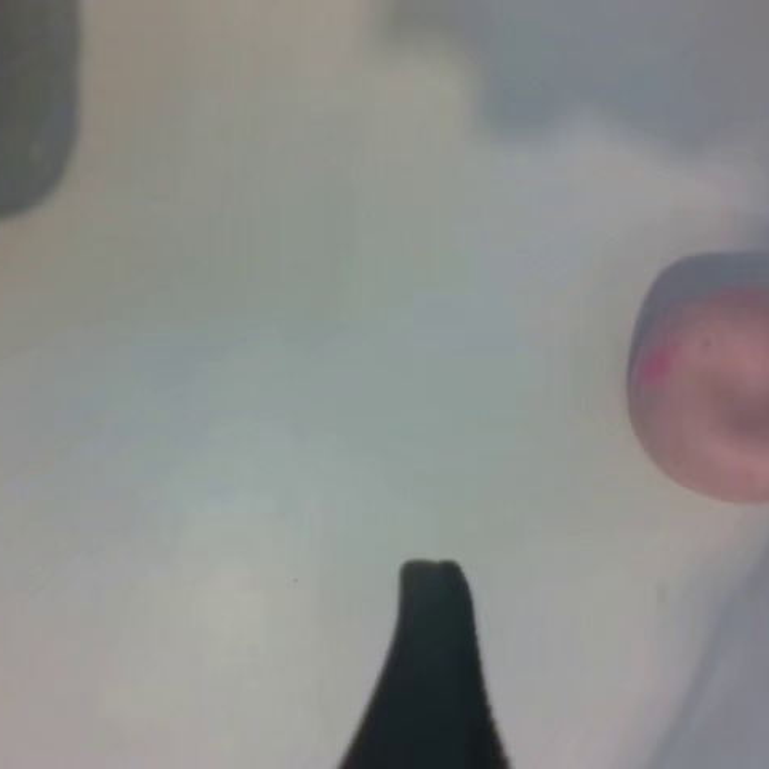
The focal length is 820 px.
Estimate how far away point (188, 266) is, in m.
0.230
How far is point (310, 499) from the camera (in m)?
0.231
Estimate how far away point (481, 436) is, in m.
0.227
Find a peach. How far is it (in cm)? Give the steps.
Position in the image: (731, 383)
Endpoints: (725, 290), (725, 499)
Span in the image = 499 - 290 = 209 px
True span ≈ 5.2 cm
Depth = focal length * true span / span in the image = 820 * 5.2 / 209 = 20.4 cm
